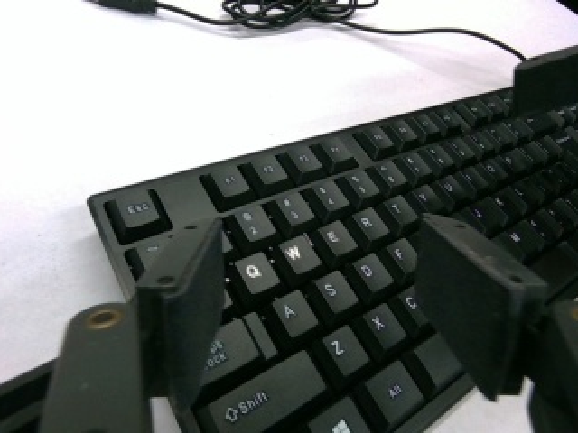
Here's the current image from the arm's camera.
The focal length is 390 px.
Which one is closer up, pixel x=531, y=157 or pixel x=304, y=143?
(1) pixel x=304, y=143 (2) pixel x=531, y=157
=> (1)
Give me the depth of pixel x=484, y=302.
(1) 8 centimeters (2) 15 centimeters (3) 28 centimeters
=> (1)
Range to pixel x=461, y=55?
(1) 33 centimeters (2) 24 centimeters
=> (1)
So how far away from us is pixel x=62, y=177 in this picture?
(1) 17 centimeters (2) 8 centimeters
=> (1)
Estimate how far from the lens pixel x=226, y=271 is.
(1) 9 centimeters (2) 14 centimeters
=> (2)
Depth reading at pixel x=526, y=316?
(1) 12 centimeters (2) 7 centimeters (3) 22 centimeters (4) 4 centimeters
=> (2)
